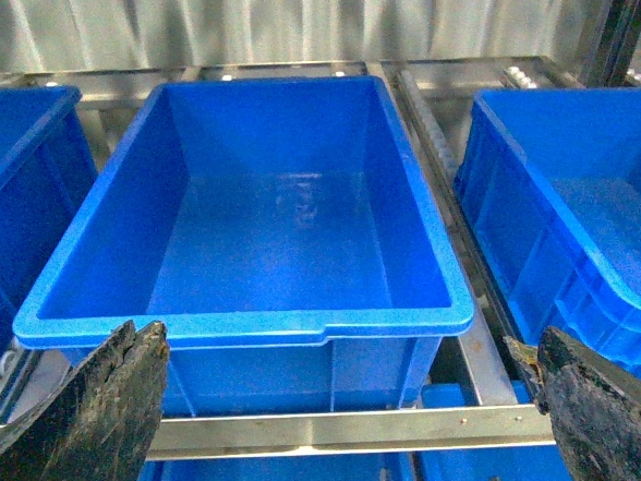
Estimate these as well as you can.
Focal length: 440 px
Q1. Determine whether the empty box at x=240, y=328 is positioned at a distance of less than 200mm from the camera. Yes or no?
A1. No.

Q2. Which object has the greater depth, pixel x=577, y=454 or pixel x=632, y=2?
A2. Pixel x=632, y=2.

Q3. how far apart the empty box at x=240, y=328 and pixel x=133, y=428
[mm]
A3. 228mm.

